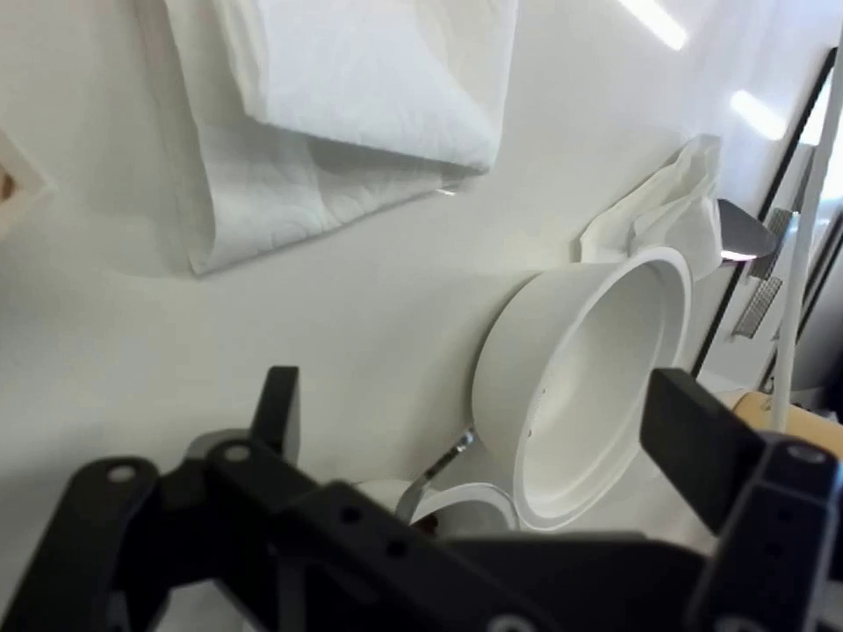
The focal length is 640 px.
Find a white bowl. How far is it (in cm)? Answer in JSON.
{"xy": [572, 413], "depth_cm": 36.8}
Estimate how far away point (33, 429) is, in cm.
19.0
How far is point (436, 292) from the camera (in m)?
0.291
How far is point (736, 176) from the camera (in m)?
0.464
